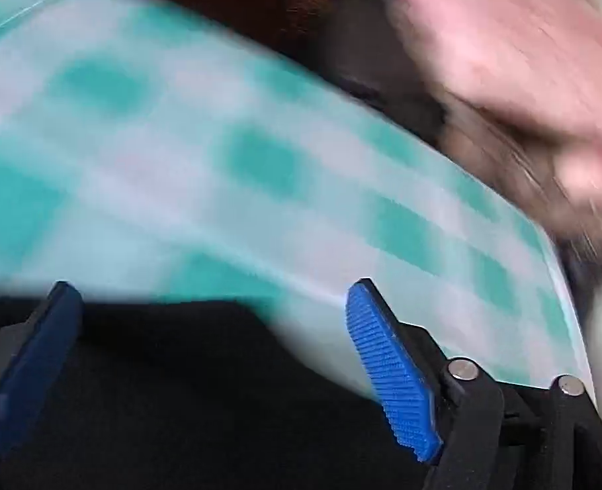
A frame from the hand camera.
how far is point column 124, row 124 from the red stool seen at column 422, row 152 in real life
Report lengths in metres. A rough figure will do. I don't see a red stool.
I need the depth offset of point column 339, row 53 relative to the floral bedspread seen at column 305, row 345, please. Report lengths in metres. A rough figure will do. No floral bedspread in view, so I can't say.
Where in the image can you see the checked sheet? column 79, row 140
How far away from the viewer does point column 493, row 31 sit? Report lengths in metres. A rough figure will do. 0.51 m
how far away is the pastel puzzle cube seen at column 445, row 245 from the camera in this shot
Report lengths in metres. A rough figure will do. I can't answer that: there isn't a pastel puzzle cube in the photo.
